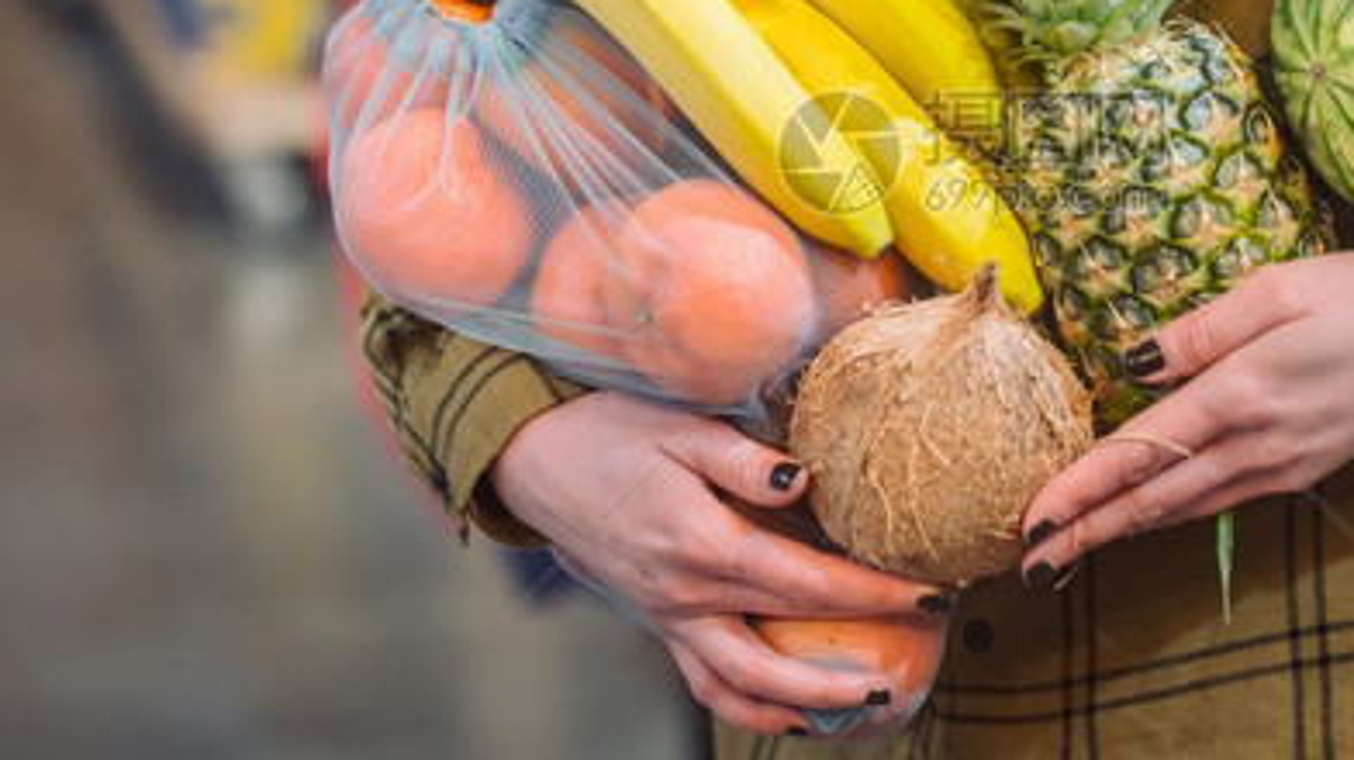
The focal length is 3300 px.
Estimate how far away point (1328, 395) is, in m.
1.204
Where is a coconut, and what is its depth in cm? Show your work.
Position in the image: (937, 433)
Opposite edges: (847, 551), (1020, 316)
Apparent size = √((1020 - 847)² + (551 - 316)²) = 292 px
True size ≈ 10.4 cm
Distance = focal length · true size / apparent size = 3300 · 10.4 / 292 = 117.5 cm
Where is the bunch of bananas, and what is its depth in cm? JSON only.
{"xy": [796, 12], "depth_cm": 122.1}
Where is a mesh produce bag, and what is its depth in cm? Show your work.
Position in the image: (557, 195)
Opposite edges: (329, 36), (799, 361)
Apparent size = √((799 - 329)² + (361 - 36)²) = 571 px
True size ≈ 20.8 cm
Distance = focal length · true size / apparent size = 3300 · 20.8 / 571 = 120.2 cm
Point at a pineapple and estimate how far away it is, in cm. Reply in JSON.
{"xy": [1100, 25], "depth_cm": 121.4}
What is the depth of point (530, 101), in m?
1.204
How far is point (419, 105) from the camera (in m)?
1.221
